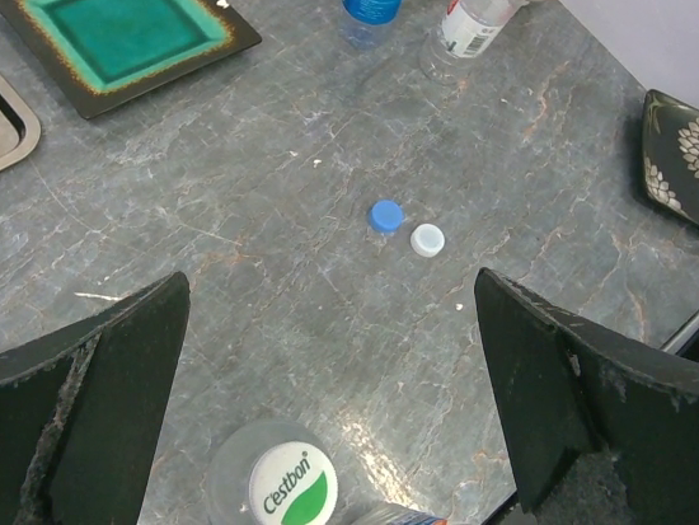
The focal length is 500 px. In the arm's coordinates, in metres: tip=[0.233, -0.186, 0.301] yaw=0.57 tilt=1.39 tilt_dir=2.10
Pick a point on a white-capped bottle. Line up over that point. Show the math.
White-capped bottle: pixel (272, 474)
Where the gripper would land: (259, 417)
Offset right in the picture ≈ -0.009 m (measured parallel to the ground, though from here the point appears right of the landing spot)
Offset up in the picture ≈ -0.049 m
Picture right, in the arm's axes = (cos(yaw), sin(yaw)) = (cos(0.57), sin(0.57)) = (0.842, 0.540)
Picture up, in the arm's axes = (-sin(yaw), cos(yaw)) = (-0.540, 0.842)
Move = offset right × picture right + offset up × picture up = -0.009 × (0.842, 0.540) + (-0.049) × (-0.540, 0.842) = (0.019, -0.046) m
Target = tip + move = (0.233, -0.186) + (0.019, -0.046) = (0.252, -0.232) m
Distance to move = √(0.019² + (-0.046)²) = 0.050 m
Lined up to begin with (within 0.02 m)? 0.050 ≥ 0.02, so no
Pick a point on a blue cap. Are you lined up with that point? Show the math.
Blue cap: pixel (385, 216)
Where the gripper would land: (259, 417)
Offset right in the picture ≈ 0.111 m
Offset up in the picture ≈ 0.189 m
Picture right, in the arm's axes = (cos(yaw), sin(yaw)) = (cos(0.57), sin(0.57)) = (0.842, 0.540)
Picture up, in the arm's axes = (-sin(yaw), cos(yaw)) = (-0.540, 0.842)
Move = offset right × picture right + offset up × picture up = 0.111 × (0.842, 0.540) + 0.189 × (-0.540, 0.842) = (-0.009, 0.219) m
Target = tip + move = (0.233, -0.186) + (-0.009, 0.219) = (0.224, 0.033) m
Distance to move = √((-0.009)² + 0.219²) = 0.219 m
Lined up (within 0.02 m)? 0.219 ≥ 0.02, so no
